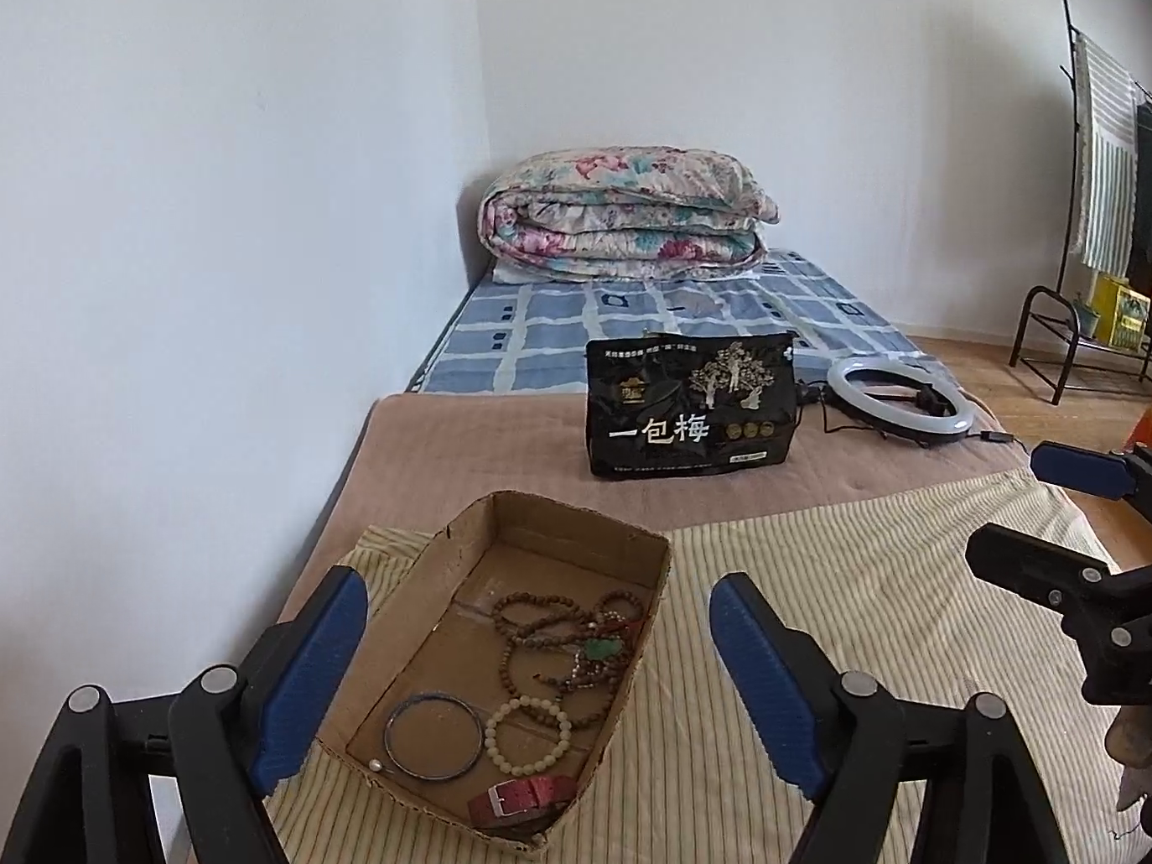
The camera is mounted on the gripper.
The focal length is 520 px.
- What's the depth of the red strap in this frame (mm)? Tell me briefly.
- The red strap sits 231 mm from the camera.
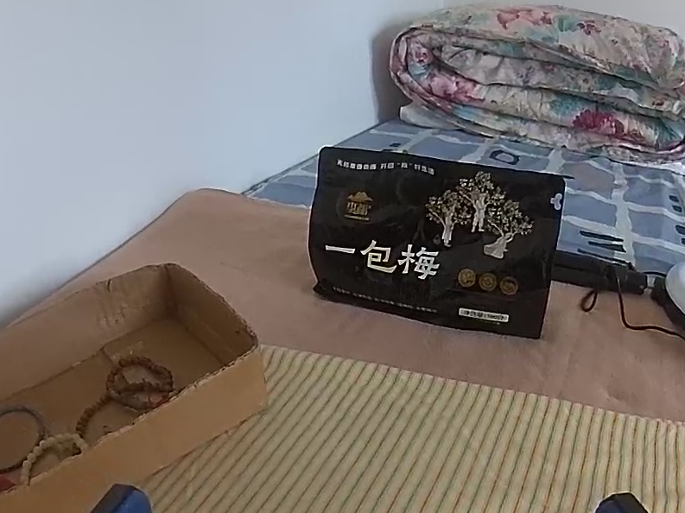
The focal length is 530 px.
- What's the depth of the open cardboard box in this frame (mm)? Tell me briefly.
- The open cardboard box sits 359 mm from the camera.
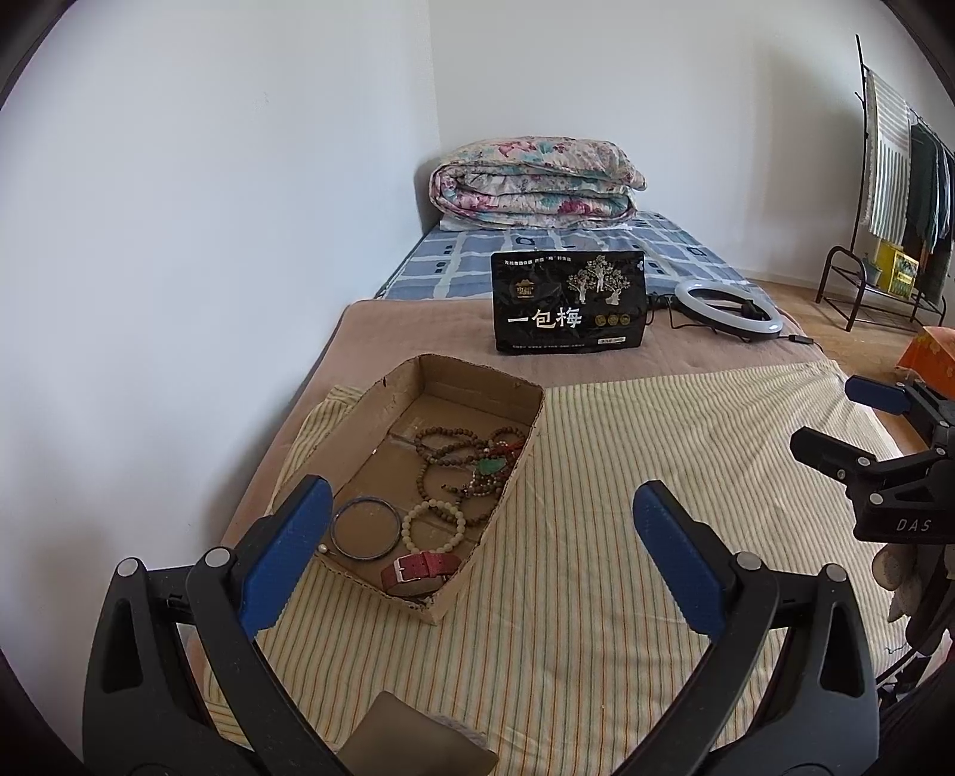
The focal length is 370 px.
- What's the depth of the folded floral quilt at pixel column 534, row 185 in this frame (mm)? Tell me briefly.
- The folded floral quilt sits 1107 mm from the camera.
